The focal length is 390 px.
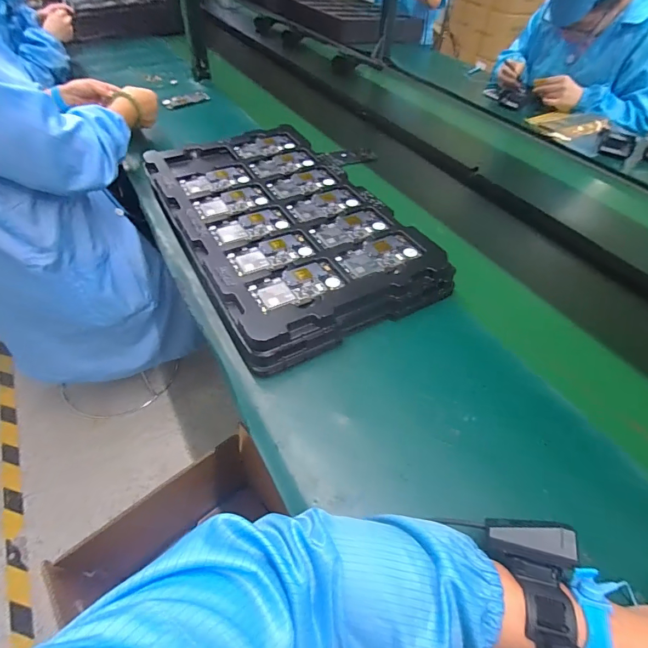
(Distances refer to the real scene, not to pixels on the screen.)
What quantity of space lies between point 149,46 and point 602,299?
6.093 feet

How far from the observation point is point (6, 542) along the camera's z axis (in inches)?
37.30

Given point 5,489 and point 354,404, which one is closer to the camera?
point 354,404

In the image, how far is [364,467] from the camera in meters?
0.429

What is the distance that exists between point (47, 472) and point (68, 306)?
1.636ft

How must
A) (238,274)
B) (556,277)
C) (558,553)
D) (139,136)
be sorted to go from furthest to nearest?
(139,136), (556,277), (238,274), (558,553)

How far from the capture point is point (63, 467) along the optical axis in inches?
42.10

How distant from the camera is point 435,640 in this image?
276mm

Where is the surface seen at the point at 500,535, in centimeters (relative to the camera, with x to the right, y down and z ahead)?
(15.3, 18.3, 33.4)

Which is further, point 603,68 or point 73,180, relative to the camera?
point 603,68

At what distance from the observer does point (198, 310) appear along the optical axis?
56.5 centimetres

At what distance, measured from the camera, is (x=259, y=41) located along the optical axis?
160.3cm

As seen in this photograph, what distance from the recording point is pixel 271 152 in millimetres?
807

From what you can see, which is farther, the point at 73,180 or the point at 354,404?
the point at 73,180

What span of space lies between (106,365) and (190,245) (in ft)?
2.215

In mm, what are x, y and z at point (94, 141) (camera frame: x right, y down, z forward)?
(-428, -341, 722)

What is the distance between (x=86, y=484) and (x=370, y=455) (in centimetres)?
95.4

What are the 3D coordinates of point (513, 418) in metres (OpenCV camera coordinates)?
(0.225, 0.112, 0.459)

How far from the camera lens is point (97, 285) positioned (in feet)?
2.836

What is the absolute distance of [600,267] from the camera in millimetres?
668

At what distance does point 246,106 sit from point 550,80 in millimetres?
886

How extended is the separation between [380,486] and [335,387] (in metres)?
0.130

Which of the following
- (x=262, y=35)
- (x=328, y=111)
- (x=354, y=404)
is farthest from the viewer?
(x=262, y=35)
